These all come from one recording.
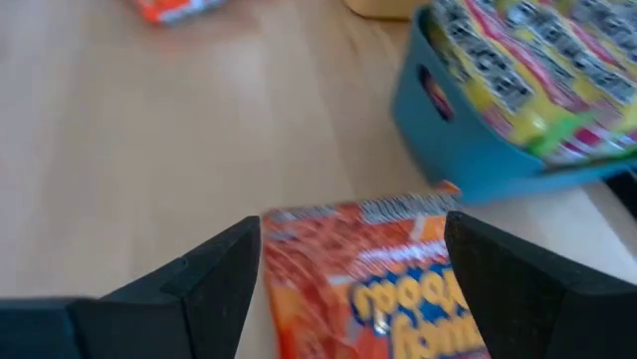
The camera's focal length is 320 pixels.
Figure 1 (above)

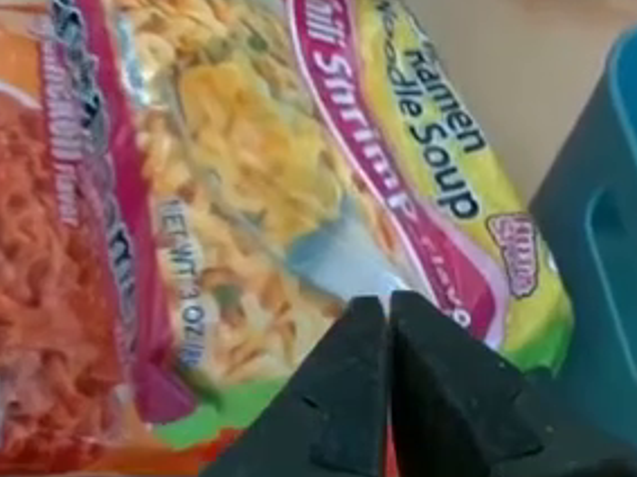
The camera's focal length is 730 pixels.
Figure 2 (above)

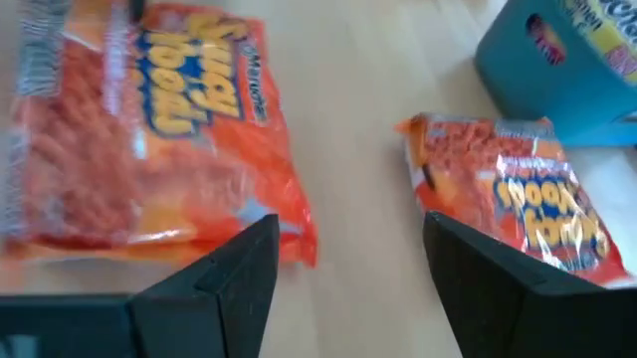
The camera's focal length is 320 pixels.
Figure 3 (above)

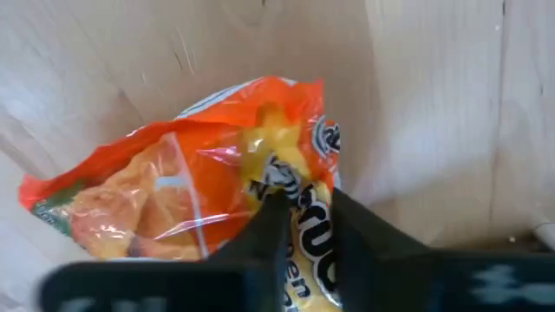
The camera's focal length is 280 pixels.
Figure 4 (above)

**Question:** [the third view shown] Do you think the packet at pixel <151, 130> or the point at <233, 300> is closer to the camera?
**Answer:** point at <233, 300>

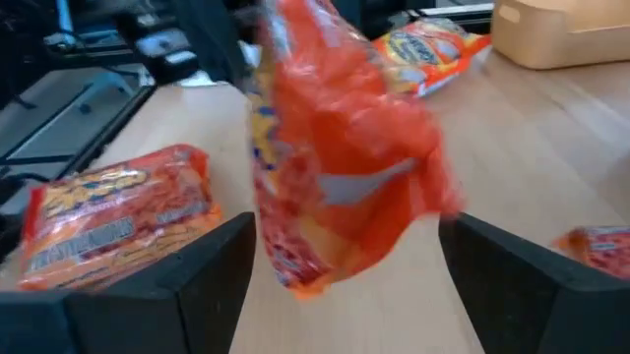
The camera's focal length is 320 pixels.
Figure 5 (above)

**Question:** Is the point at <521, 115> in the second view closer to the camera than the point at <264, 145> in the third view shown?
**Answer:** No

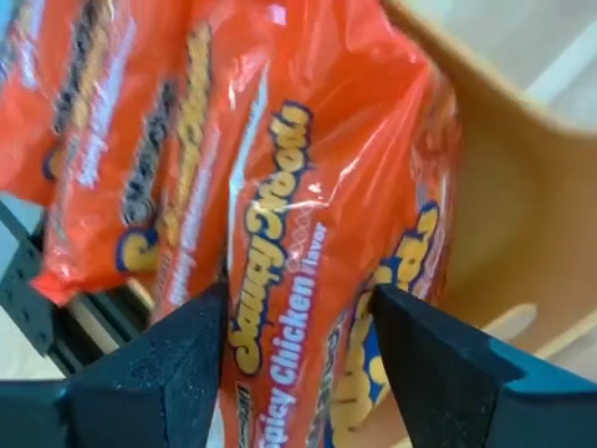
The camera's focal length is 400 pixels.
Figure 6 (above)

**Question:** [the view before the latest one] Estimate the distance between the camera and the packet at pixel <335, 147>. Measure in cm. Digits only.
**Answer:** 9.1

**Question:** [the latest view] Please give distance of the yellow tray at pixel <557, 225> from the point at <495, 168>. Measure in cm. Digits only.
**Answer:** 3.4

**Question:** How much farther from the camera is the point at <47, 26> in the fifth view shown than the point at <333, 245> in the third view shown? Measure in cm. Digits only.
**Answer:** 38.5

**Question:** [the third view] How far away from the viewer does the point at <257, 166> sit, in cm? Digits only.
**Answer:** 14.0

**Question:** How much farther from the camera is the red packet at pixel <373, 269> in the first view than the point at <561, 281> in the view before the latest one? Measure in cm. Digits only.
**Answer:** 10.0

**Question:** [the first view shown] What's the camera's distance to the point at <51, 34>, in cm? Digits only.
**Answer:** 25.2

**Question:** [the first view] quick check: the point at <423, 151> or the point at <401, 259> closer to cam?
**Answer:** point at <401, 259>

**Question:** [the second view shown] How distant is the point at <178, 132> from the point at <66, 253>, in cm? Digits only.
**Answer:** 3.4

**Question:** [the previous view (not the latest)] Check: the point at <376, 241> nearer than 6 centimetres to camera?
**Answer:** No

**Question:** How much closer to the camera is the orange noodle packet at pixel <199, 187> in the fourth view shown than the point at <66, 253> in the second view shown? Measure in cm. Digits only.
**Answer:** 6.1

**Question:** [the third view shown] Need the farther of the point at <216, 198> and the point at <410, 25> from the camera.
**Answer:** point at <410, 25>

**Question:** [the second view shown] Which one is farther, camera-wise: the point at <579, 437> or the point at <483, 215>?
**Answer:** point at <483, 215>

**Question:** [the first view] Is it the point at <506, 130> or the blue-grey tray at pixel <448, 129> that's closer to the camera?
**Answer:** point at <506, 130>

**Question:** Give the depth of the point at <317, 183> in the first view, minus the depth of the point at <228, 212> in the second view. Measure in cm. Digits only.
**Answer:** 7.9

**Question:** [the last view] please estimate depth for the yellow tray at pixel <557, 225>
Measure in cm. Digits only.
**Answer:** 17.3

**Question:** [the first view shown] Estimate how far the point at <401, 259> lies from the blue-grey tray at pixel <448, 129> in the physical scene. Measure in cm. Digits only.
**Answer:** 9.1

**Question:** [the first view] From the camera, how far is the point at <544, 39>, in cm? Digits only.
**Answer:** 20.5

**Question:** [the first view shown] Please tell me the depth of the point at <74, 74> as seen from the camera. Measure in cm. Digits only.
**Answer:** 23.5

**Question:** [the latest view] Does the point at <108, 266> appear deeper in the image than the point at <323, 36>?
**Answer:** Yes

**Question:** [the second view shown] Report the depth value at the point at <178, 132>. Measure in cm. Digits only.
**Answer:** 15.3

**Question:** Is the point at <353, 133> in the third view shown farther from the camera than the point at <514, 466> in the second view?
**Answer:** Yes

